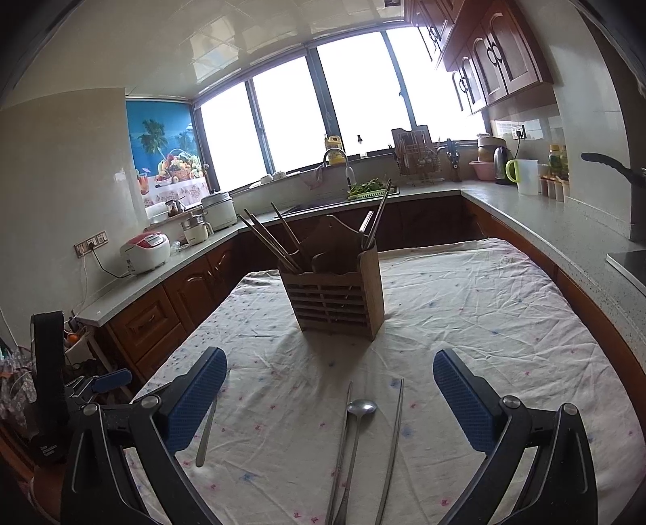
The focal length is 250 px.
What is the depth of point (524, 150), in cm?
103.8
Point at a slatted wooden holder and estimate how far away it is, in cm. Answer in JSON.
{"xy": [346, 303], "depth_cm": 36.7}
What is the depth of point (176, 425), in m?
0.061
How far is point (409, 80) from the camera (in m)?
1.482
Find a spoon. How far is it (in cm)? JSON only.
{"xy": [359, 407], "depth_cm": 25.7}
